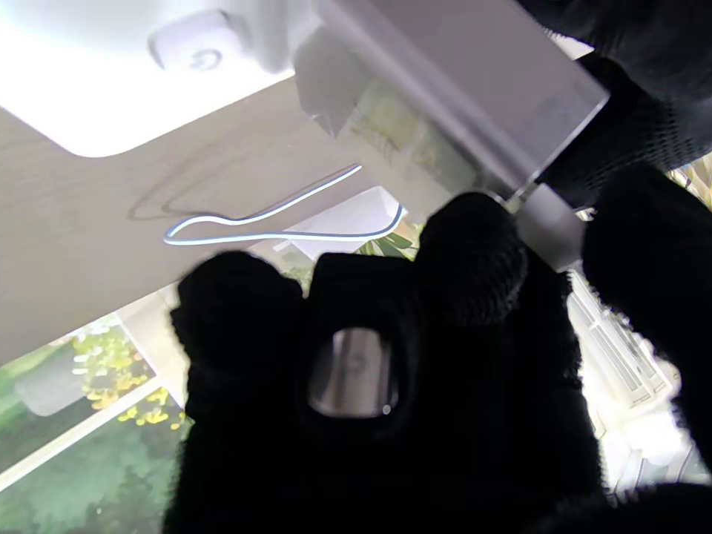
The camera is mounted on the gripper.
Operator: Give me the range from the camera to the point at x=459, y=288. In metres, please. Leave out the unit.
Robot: 0.067
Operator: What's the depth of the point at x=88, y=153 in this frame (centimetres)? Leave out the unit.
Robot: 9.6
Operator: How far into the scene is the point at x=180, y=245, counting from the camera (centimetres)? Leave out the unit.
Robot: 33.3
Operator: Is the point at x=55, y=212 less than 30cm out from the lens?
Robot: Yes
